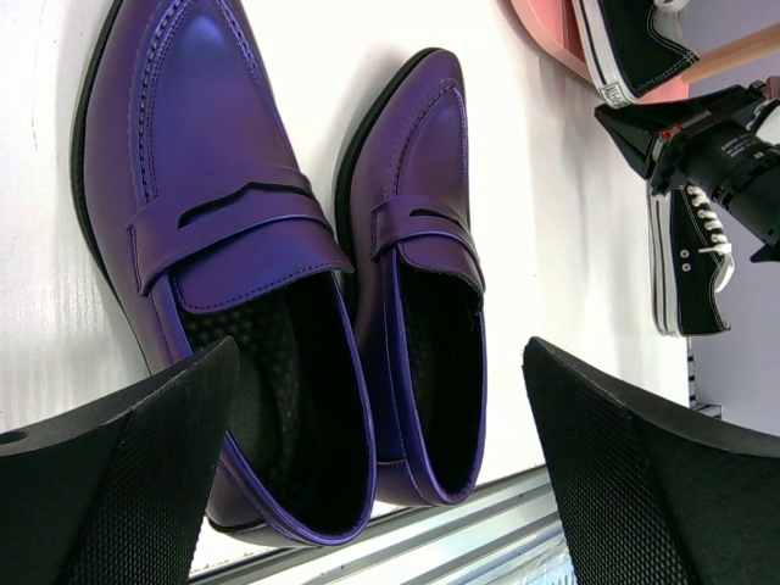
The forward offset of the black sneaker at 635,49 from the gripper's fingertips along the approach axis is 372 mm.
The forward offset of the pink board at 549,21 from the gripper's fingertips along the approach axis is 403 mm.
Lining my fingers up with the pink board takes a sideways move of 156 mm to the right.
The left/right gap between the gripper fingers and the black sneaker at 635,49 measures 233 mm to the right.
